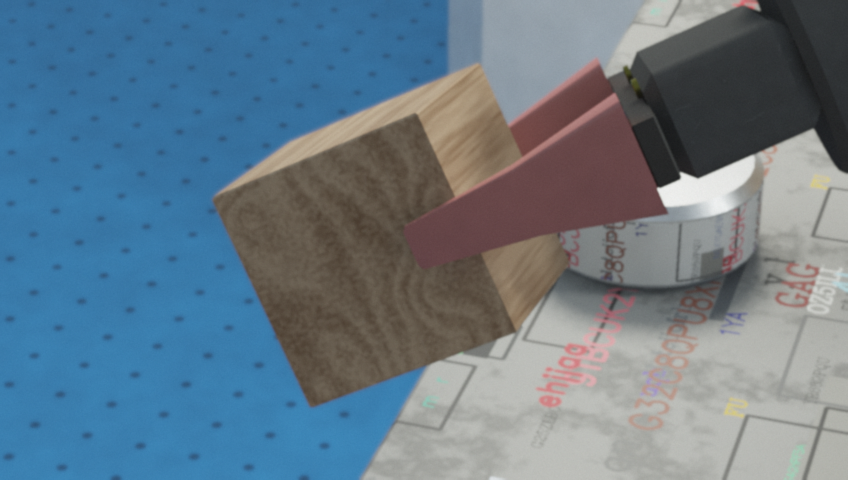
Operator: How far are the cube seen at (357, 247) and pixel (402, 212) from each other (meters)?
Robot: 0.015 m
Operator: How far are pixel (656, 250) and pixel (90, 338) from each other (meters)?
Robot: 1.737 m
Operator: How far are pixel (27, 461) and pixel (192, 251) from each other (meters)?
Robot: 0.432 m
